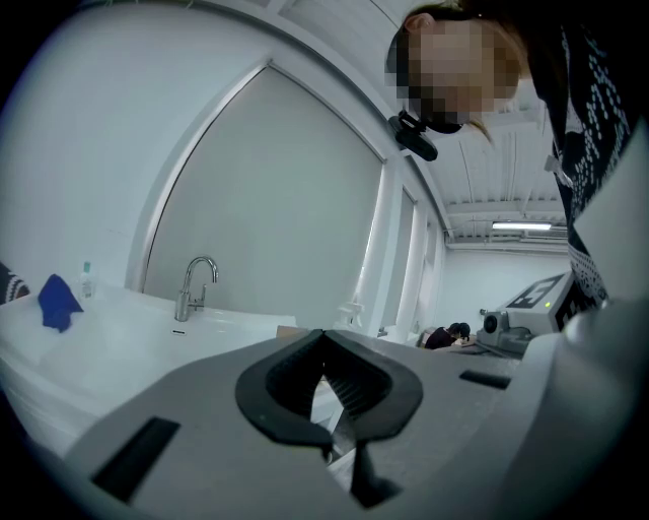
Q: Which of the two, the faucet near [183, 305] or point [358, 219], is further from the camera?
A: point [358, 219]
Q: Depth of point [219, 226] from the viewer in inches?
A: ~27.3 in
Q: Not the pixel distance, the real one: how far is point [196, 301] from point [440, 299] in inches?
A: ~156.8 in
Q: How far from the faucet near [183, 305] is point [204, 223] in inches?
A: ~16.3 in
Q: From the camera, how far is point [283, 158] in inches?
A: ~34.4 in
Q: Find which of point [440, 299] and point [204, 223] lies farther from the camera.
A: point [440, 299]
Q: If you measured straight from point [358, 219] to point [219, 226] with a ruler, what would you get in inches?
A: ~43.2 in
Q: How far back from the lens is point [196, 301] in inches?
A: ~18.6 in
